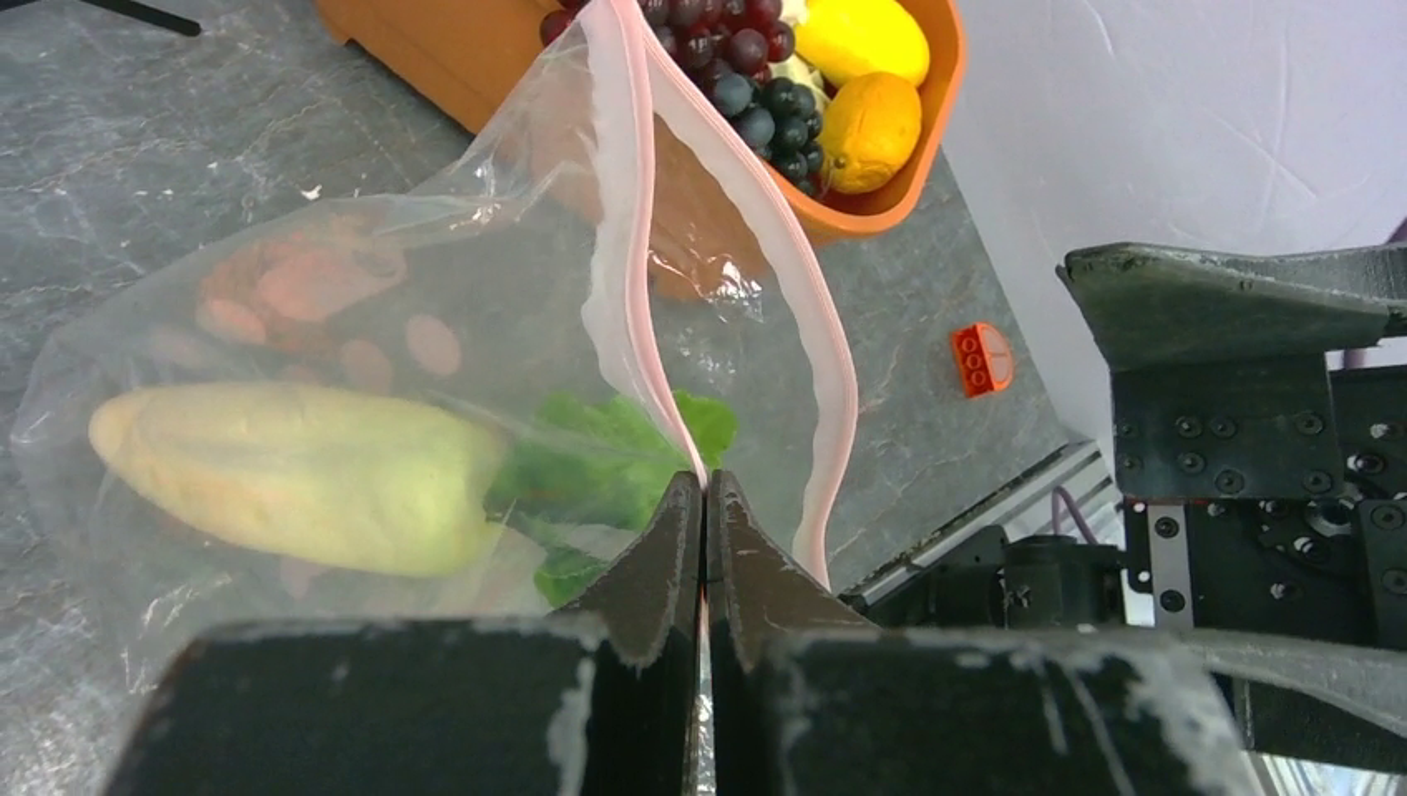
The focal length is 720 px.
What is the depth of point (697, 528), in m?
0.115
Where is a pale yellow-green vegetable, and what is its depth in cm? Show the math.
Location: (329, 476)
Edge pixels: (91, 438), (482, 501)
Size in the image = √((482 - 91)² + (501 - 438)²) = 396 px
True size ≈ 16.4 cm
Depth = focal length · true size / size in the image = 720 · 16.4 / 396 = 29.8 cm
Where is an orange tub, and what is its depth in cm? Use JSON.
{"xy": [457, 45], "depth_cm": 37.1}
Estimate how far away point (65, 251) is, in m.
0.330
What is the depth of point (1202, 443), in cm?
19.3
